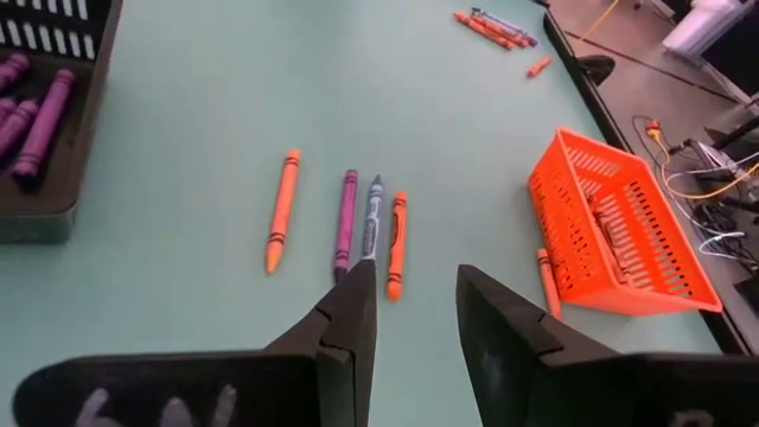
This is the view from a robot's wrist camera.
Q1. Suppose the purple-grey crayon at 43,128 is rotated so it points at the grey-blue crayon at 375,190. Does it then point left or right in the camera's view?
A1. right

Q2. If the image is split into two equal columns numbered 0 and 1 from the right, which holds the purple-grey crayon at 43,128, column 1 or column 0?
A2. column 1

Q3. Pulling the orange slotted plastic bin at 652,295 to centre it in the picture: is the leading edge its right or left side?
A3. left

